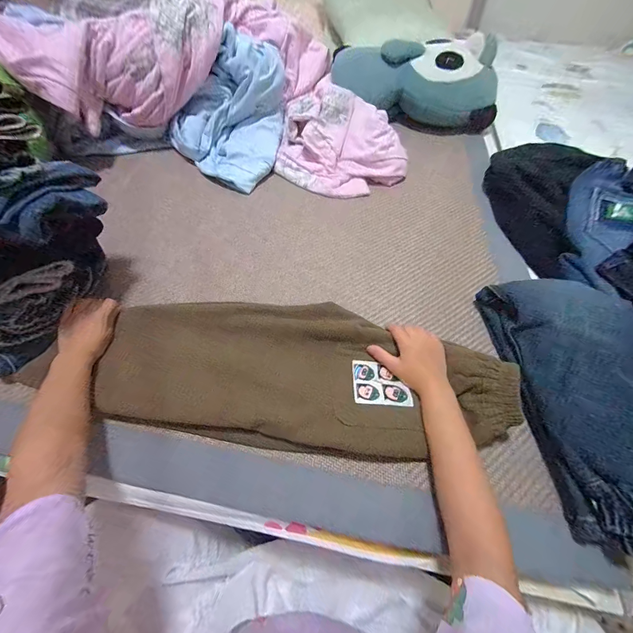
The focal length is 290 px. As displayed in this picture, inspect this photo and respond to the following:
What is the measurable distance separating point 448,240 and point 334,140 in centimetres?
38.1

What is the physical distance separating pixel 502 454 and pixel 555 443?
2.31 inches

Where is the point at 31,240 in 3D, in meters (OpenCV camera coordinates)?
(-0.335, -0.089, 0.339)

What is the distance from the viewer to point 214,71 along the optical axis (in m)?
0.711

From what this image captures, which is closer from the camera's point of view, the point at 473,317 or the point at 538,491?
the point at 538,491

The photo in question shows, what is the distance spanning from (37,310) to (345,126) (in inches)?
28.72

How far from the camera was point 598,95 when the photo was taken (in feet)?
3.710

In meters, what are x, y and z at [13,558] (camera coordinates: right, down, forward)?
(-0.207, 0.165, 0.197)

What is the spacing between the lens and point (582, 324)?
16.37 inches

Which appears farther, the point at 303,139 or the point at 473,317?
the point at 303,139

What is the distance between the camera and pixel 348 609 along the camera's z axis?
1.276 feet

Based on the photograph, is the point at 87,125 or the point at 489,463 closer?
the point at 489,463

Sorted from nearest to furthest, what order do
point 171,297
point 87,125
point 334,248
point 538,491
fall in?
point 538,491, point 171,297, point 334,248, point 87,125

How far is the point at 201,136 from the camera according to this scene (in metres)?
0.747

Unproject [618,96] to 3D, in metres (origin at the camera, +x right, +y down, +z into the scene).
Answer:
(1.165, -0.848, 1.116)

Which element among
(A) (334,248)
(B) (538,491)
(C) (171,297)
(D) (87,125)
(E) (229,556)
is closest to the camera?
(B) (538,491)

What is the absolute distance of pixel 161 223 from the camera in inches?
24.53

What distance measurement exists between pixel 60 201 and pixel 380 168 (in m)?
0.620

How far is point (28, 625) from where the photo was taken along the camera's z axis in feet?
0.546

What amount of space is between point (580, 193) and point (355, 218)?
451 millimetres

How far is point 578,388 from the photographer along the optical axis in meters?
0.362

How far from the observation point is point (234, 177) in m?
0.683

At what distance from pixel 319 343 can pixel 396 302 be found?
168 millimetres
